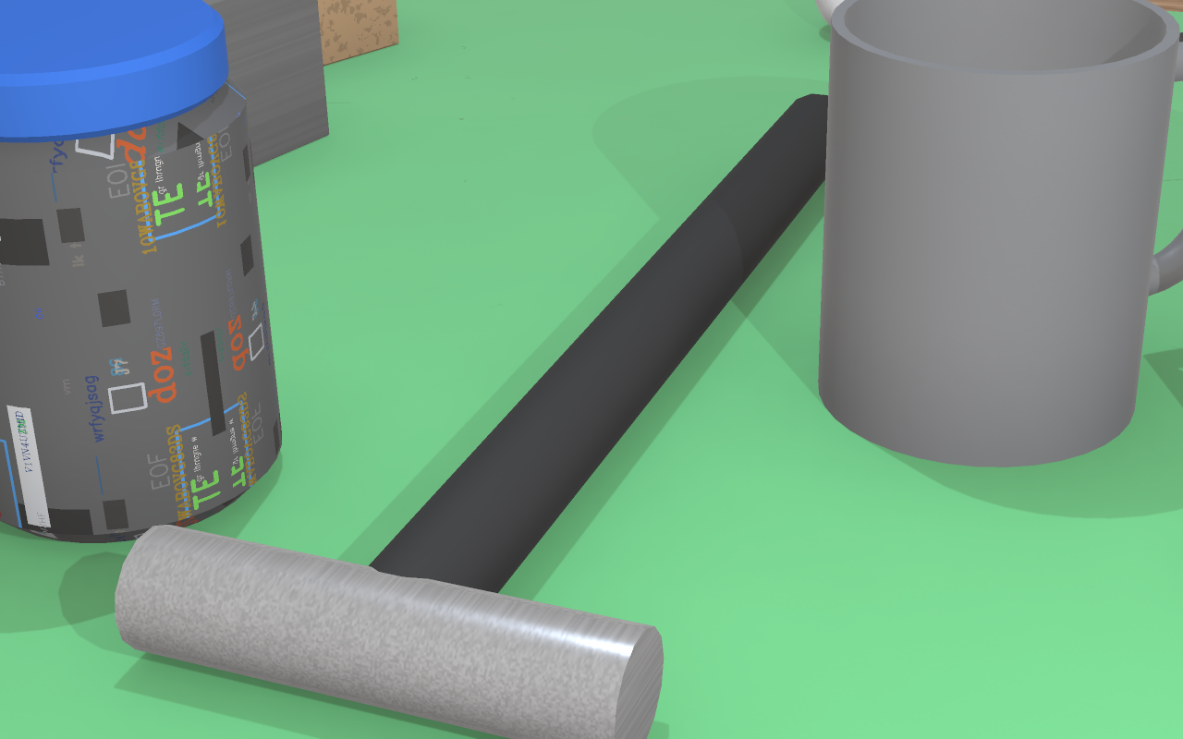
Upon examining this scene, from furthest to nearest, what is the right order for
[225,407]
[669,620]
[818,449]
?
1. [818,449]
2. [225,407]
3. [669,620]

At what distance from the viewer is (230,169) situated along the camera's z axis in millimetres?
428

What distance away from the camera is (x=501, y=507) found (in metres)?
0.414

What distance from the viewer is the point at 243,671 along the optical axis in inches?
15.41

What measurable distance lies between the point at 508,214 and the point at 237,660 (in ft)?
0.858

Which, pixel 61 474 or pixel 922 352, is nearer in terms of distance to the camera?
pixel 61 474

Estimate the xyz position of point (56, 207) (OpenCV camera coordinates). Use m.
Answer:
(-0.112, -0.034, 0.404)

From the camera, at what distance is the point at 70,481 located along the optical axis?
1.422ft

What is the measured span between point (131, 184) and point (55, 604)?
95mm

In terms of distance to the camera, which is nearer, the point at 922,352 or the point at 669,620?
the point at 669,620

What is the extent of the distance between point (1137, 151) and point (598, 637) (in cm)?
17.9

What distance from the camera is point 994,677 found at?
1.292 ft

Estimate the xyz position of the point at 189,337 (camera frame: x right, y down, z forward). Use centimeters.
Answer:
(-8.9, -0.7, 42.9)

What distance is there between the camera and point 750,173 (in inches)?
22.83

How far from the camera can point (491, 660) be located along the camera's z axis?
36.6 centimetres

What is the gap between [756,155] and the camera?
0.593 meters

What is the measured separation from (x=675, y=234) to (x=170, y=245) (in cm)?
17.2
